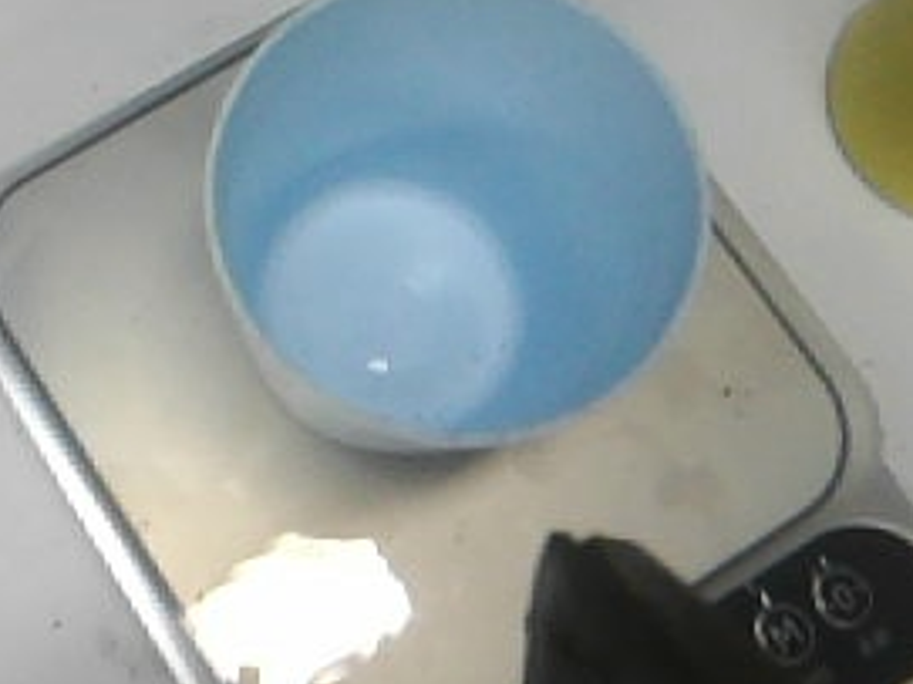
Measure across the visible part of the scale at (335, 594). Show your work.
Physical span ≈ 14.4 cm
Opposite edges: (168, 662), (796, 294)
Apparent span = √((796 - 168)² + (662 - 294)²) = 728 px
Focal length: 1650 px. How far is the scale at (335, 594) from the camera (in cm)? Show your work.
Distance = focal length · physical span / apparent span = 1650 · 14.4 / 728 = 32.6 cm
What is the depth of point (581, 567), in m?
0.111
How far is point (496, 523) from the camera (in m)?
0.318
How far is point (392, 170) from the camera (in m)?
0.324
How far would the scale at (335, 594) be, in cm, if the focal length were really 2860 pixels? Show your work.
Distance = focal length · physical span / apparent span = 2860 · 14.4 / 728 = 56.6 cm
